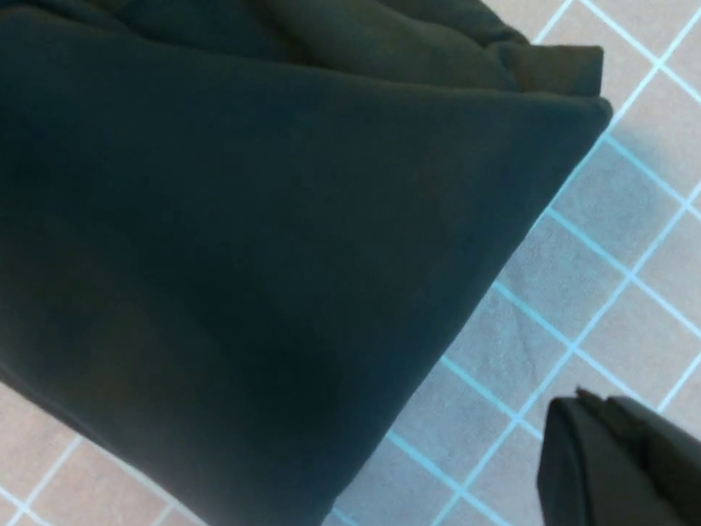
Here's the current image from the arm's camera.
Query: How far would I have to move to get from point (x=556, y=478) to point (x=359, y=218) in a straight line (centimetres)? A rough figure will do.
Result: 17
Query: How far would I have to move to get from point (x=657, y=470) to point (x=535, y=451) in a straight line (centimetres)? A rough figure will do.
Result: 22
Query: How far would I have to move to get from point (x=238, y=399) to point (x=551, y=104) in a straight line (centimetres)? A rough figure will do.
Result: 16
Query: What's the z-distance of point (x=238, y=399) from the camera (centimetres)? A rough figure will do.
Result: 26
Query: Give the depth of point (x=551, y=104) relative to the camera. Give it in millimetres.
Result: 251
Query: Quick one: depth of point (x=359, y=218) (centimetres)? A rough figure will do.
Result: 26
